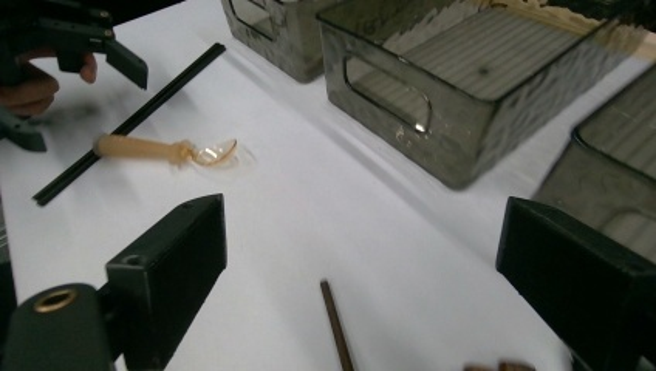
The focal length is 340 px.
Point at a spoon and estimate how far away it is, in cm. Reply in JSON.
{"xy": [115, 146], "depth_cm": 27.5}
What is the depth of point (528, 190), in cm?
22.5
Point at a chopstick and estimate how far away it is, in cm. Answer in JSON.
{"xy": [87, 159], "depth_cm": 28.7}
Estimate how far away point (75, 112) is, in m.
0.337
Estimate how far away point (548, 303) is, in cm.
7.8
